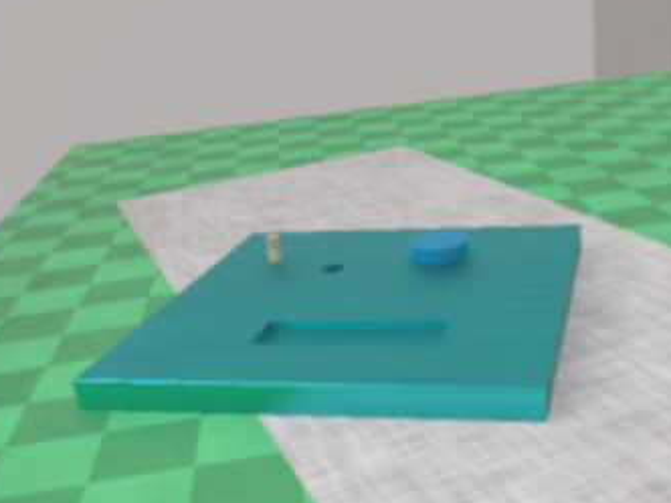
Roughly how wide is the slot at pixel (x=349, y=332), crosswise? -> 2.3 cm
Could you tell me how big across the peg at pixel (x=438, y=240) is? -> 2.8 cm
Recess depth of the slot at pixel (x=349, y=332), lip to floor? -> 0.4 cm
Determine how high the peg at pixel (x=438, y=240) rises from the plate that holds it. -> 0.7 cm
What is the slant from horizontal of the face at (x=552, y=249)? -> 0 deg
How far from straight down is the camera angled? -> 72 deg
